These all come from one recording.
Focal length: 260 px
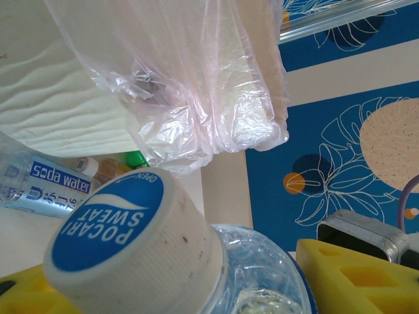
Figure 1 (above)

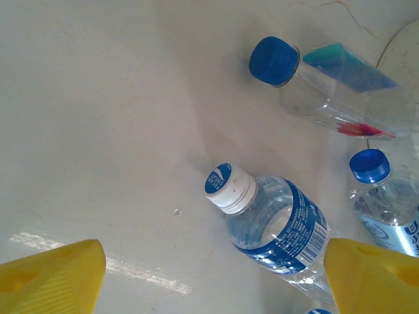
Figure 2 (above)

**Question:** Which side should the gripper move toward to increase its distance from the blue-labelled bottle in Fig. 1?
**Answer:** right

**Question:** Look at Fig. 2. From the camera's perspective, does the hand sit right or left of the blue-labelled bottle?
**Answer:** left

